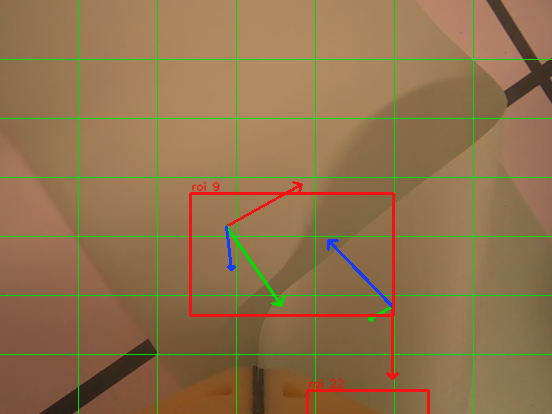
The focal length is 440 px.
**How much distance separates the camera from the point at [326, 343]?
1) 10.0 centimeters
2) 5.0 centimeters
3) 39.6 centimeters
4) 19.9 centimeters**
1)

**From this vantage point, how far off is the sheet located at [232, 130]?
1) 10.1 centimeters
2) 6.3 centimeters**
1)

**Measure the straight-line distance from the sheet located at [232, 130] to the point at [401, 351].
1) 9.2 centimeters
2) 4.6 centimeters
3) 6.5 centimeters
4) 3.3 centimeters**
3)

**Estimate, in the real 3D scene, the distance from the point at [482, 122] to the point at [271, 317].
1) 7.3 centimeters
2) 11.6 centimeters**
1)

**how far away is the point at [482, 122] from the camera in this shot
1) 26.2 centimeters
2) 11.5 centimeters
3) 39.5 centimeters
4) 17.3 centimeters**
2)

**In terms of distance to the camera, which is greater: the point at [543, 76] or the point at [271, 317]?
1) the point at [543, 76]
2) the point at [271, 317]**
1)

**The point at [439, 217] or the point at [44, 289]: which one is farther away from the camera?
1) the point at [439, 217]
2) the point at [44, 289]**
1)

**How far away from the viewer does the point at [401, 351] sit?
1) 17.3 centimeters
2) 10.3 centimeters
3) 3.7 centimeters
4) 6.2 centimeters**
2)

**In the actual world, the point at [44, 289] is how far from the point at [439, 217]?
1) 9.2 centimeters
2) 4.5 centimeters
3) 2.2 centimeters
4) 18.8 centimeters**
1)

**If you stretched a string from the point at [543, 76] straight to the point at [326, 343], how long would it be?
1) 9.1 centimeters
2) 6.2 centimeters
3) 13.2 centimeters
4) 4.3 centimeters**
1)

